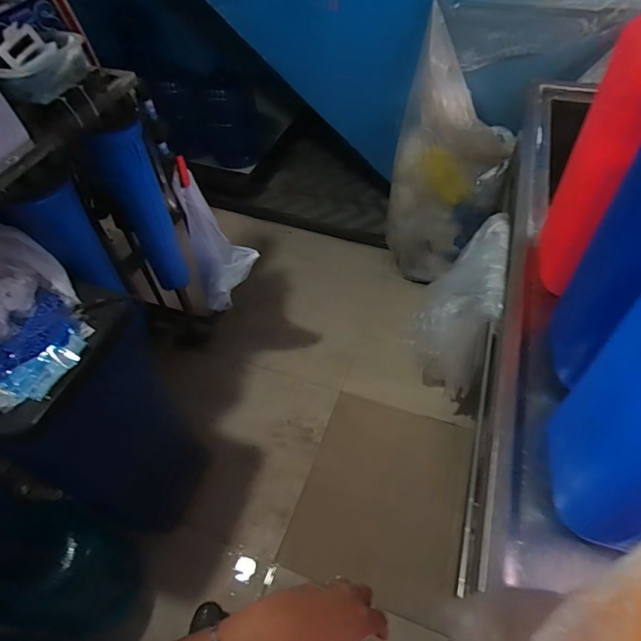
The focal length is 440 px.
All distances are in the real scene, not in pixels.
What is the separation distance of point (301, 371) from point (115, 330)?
0.849 meters

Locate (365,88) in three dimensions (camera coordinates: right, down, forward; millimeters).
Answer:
(179, -931, 1775)

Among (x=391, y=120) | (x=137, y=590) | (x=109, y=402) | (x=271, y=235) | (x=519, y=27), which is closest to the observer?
(x=137, y=590)

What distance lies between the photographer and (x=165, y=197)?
3.914 ft

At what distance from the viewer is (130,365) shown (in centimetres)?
162.4

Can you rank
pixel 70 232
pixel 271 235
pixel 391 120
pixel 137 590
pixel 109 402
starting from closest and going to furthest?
1. pixel 70 232
2. pixel 137 590
3. pixel 109 402
4. pixel 391 120
5. pixel 271 235

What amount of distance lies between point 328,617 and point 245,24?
180.2 centimetres

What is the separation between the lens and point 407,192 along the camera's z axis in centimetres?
160.7

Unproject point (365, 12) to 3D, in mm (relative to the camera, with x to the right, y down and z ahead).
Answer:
(157, -1083, 1557)

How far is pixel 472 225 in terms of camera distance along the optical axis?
4.983 feet

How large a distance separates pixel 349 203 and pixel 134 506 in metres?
1.695

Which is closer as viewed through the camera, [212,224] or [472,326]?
[472,326]

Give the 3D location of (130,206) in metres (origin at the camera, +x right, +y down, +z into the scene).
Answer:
(-0.510, -0.305, 1.188)

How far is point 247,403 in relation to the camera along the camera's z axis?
153.0 centimetres

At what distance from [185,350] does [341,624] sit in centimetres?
150.6

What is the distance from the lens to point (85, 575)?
42.41 inches

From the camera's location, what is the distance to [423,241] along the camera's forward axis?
170.4 cm

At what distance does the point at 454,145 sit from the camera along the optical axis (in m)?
1.402

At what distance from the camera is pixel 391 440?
62.73 inches

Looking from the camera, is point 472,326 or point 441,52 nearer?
point 472,326

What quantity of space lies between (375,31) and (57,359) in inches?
60.54

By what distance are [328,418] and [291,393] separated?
158 mm

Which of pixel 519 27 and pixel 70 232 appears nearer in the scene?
pixel 70 232
